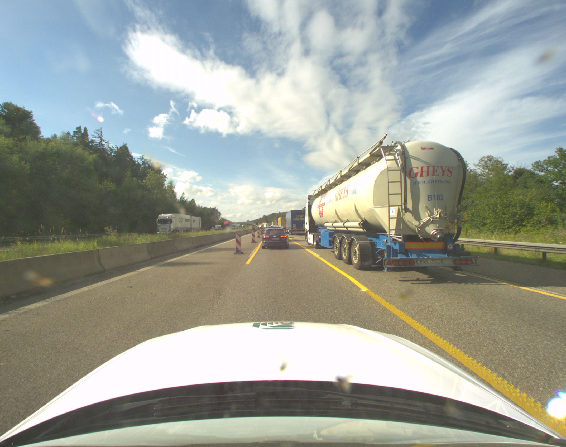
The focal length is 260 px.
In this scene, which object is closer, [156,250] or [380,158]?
[380,158]

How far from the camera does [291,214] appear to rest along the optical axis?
40.2 metres

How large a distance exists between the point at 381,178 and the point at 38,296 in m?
8.74

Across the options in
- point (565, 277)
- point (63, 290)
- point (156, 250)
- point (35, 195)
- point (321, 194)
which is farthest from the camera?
point (35, 195)

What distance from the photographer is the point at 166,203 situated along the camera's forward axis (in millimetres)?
65724

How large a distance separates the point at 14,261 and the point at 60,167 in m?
34.5

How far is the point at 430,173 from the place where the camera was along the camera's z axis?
21.3ft

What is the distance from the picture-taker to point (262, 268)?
9175mm

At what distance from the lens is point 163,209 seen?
209ft

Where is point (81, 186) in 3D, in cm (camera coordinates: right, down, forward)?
(-2729, -499, 3330)

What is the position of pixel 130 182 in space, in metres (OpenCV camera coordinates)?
(-31.07, -8.21, 50.61)

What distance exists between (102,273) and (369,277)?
8.80 meters

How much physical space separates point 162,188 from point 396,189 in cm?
6400

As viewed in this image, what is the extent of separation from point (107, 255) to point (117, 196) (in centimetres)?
4573

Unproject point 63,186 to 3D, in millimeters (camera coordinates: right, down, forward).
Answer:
(-27989, -4618, 31287)

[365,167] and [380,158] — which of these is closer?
[380,158]

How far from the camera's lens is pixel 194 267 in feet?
31.8

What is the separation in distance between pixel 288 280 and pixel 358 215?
340 cm

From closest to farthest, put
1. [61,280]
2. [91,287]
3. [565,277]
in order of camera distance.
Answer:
1. [91,287]
2. [61,280]
3. [565,277]

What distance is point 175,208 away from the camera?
6719cm

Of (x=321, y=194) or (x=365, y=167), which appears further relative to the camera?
(x=321, y=194)

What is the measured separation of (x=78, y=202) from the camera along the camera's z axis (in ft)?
107

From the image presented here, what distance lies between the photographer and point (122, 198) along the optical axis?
47904 mm
